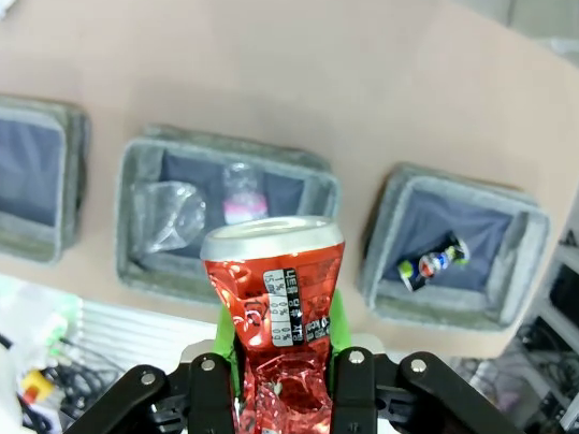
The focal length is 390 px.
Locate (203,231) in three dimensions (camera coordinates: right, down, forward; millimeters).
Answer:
(-127, 22, 572)

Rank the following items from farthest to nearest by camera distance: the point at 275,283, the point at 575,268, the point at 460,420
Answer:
the point at 575,268 > the point at 275,283 > the point at 460,420

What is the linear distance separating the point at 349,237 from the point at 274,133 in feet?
0.651

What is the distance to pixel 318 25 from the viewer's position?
49.3cm

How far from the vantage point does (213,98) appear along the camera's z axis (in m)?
0.517

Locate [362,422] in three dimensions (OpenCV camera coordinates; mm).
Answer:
(17, 47, 81)

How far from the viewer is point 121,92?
50.1cm

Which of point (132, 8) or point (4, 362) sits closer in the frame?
point (132, 8)

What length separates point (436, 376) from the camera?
96 mm

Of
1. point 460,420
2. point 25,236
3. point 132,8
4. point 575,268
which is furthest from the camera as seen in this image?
point 575,268

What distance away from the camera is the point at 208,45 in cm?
49.1

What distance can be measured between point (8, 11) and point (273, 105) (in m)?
0.455

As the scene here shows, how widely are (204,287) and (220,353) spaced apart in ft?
1.595

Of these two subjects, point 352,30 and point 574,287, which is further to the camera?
point 574,287

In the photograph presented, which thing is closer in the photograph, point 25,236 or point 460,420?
point 460,420

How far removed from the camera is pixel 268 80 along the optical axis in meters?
0.515

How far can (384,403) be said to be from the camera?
0.100m

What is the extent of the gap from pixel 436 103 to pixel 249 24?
0.963 ft

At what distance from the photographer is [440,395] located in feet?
0.291

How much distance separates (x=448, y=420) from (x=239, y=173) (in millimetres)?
448

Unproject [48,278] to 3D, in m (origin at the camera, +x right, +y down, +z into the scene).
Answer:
(-0.419, 0.109, 0.590)

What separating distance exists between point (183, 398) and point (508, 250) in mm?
654

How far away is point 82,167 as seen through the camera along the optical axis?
1.715 feet
